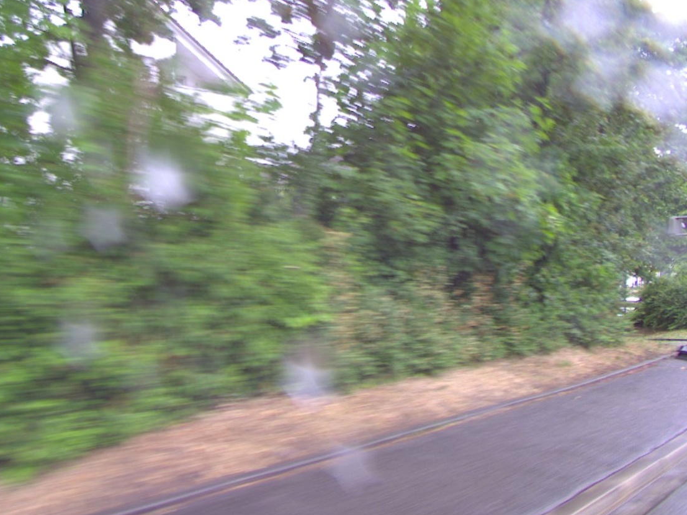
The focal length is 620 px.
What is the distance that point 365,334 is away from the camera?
638cm

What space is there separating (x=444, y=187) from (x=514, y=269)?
1.35 metres

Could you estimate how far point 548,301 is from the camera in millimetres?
9728

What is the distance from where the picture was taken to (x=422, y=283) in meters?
7.34

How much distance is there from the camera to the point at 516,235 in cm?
890

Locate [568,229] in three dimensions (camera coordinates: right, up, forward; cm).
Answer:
(315, 38, 950)

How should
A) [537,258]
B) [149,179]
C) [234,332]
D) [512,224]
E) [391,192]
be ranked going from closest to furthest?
[149,179], [234,332], [391,192], [512,224], [537,258]

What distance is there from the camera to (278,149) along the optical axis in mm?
9072

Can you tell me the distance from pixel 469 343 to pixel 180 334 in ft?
13.8

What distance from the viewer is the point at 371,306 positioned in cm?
649

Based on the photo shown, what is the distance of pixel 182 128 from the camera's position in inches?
200

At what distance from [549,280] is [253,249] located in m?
5.54

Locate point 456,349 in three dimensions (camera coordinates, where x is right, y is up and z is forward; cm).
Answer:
(131, -105, 764)

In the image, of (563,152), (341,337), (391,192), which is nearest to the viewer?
(341,337)

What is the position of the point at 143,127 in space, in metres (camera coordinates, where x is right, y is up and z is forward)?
(-1.77, 1.11, 5.28)

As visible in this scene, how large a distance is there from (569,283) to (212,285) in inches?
265

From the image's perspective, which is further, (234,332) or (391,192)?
(391,192)

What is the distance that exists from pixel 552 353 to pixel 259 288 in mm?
5840

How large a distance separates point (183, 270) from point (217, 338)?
59 centimetres

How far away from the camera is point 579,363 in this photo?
9391mm

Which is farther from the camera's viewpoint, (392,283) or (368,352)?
(392,283)

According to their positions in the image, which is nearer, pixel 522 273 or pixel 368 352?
pixel 368 352

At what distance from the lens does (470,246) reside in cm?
794
